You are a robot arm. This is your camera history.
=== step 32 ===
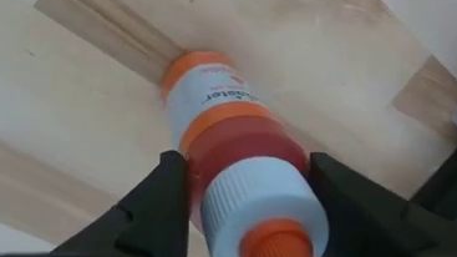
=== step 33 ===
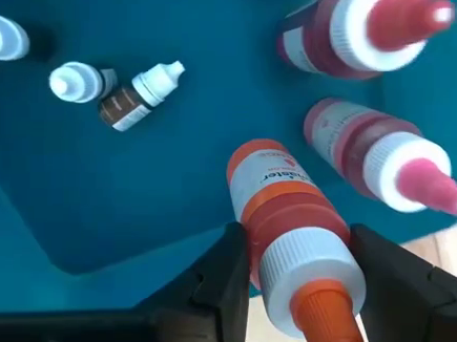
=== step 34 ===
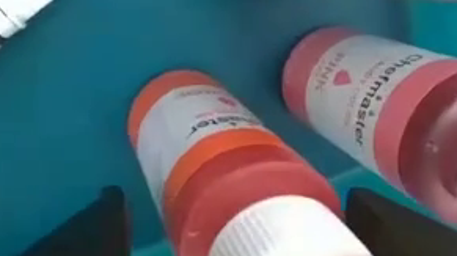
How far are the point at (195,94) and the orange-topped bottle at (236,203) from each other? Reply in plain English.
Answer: As the crow flies, the point at (195,94) to the orange-topped bottle at (236,203) is 2.1 inches.
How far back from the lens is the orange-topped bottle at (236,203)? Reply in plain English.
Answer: In this image, the depth of the orange-topped bottle at (236,203) is roughly 3.5 inches.
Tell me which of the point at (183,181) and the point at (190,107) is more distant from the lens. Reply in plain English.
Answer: Out of the point at (183,181) and the point at (190,107), the one further from the camera is the point at (190,107).
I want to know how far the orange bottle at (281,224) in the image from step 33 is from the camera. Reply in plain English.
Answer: The camera is separated from the orange bottle at (281,224) in the image from step 33 by 3.6 inches.
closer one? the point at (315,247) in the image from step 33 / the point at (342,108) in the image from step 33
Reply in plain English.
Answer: Looking at the point at (315,247) in the image from step 33 and the point at (342,108) in the image from step 33, what sits nearer the lens is the point at (315,247) in the image from step 33.
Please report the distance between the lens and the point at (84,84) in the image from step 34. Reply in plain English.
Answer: The range from the camera to the point at (84,84) in the image from step 34 is 6.2 inches.
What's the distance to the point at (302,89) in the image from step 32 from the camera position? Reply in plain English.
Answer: The depth of the point at (302,89) in the image from step 32 is 7.3 inches.
